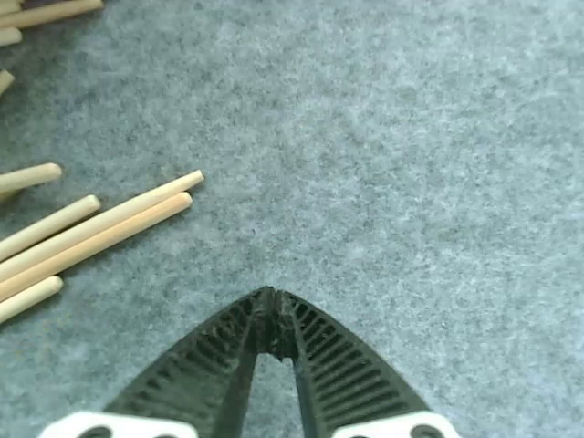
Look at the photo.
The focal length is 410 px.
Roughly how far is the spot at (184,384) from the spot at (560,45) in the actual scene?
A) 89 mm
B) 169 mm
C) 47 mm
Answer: B
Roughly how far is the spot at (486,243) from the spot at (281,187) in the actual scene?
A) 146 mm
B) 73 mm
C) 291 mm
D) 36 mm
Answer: B
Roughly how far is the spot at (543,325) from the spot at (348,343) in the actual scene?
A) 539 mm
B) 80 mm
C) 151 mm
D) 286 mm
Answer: B
